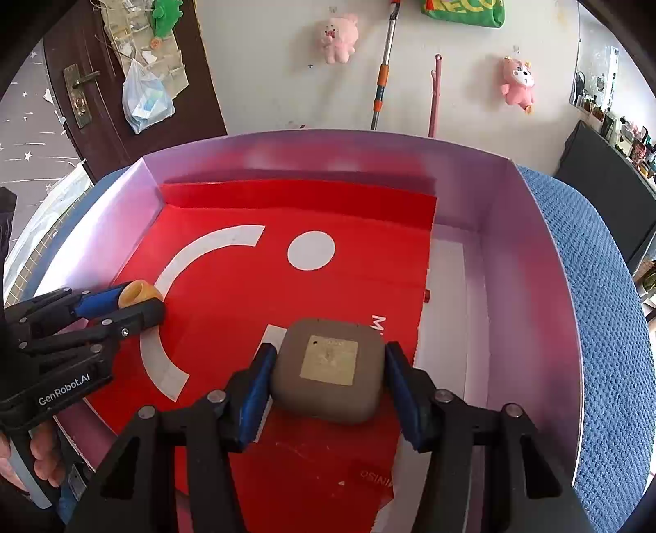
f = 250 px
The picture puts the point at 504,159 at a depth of 11.2 centimeters.
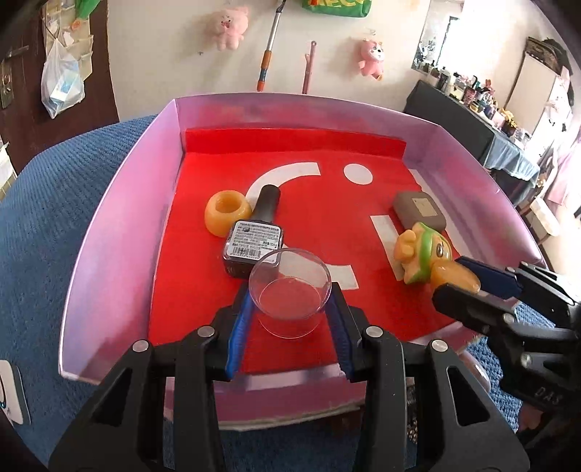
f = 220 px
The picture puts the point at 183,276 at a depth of 13.2 centimeters.
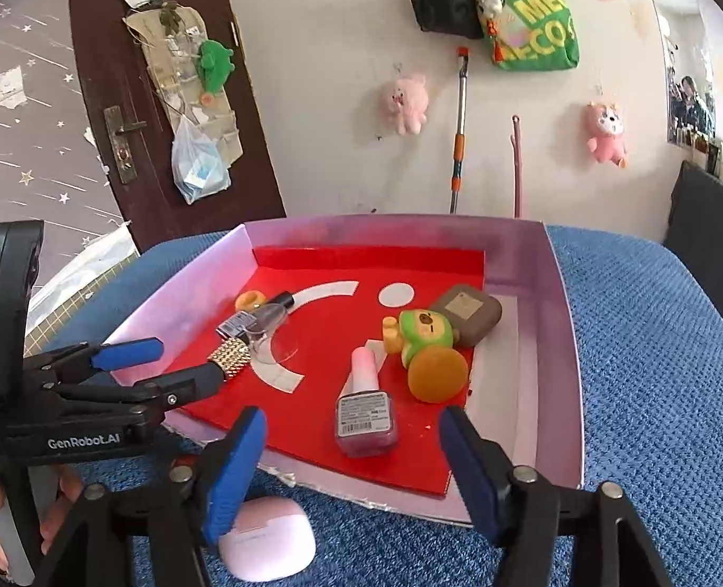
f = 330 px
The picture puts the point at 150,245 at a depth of 85.5 centimeters.
